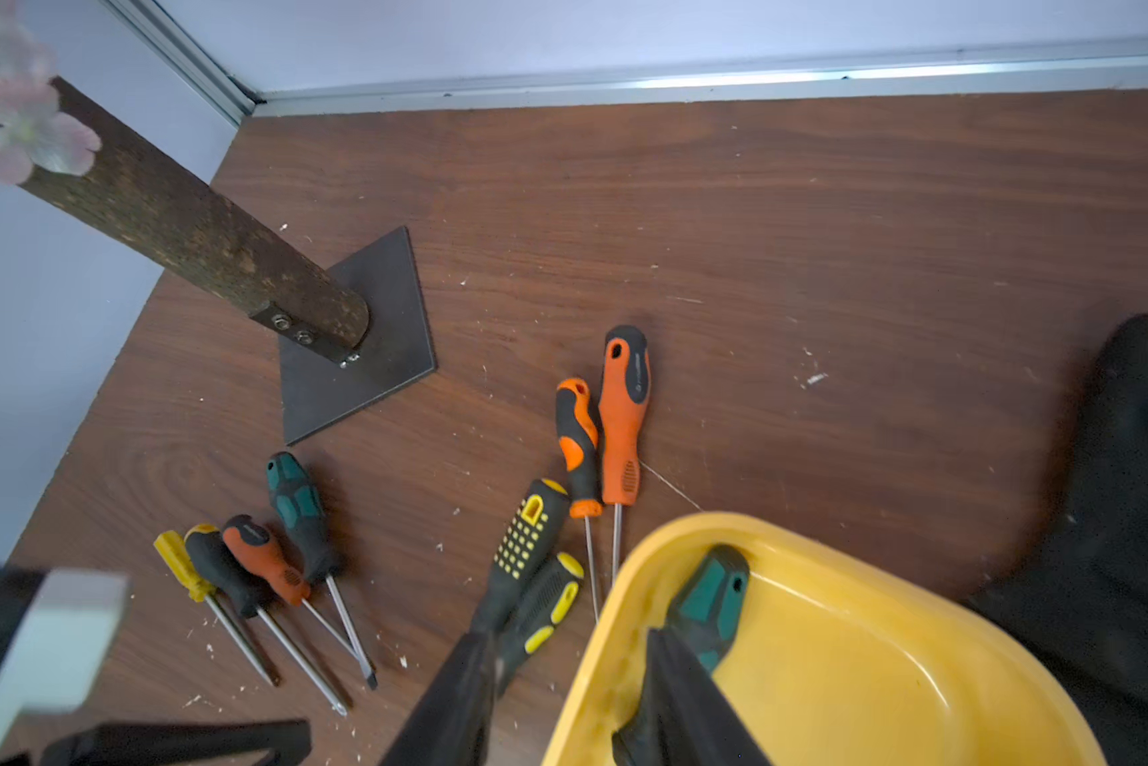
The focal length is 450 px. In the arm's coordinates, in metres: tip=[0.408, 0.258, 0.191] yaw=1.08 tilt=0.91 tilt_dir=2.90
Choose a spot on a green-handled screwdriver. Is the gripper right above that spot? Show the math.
Green-handled screwdriver: at (705, 607)
Going straight down, the gripper lands at: (657, 631)
Gap right in the image ~ 0.027 m
Gap up in the image ~ 0.012 m
Image right, in the arm's axes = (cos(yaw), sin(yaw)) = (cos(1.08), sin(1.08)) = (0.471, 0.882)
Image up, in the arm's axes = (-sin(yaw), cos(yaw)) = (-0.882, 0.471)
Move = gap right * image right + gap up * image up = 0.027 * (0.471, 0.882) + 0.012 * (-0.882, 0.471) = (0.002, 0.029) m
New position = tip + move = (0.408, 0.258) + (0.002, 0.029) = (0.410, 0.287) m
Length of the move = sqrt(0.002**2 + 0.029**2) = 0.029 m
Lined up (within 0.02 m)? 0.029 >= 0.02, so no
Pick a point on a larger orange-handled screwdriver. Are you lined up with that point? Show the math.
Larger orange-handled screwdriver: at (625, 376)
Going straight down, the gripper lands at: (657, 631)
Gap right in the image ~ -0.005 m
Gap up in the image ~ 0.131 m
Image right, in the arm's axes = (cos(yaw), sin(yaw)) = (cos(1.08), sin(1.08)) = (0.471, 0.882)
Image up, in the arm's axes = (-sin(yaw), cos(yaw)) = (-0.882, 0.471)
Move = gap right * image right + gap up * image up = -0.005 * (0.471, 0.882) + 0.131 * (-0.882, 0.471) = (-0.118, 0.057) m
New position = tip + move = (0.408, 0.258) + (-0.118, 0.057) = (0.290, 0.315) m
Length of the move = sqrt((-0.118)**2 + 0.057**2) = 0.131 m
Lined up (within 0.02 m)? 0.131 >= 0.02, so no
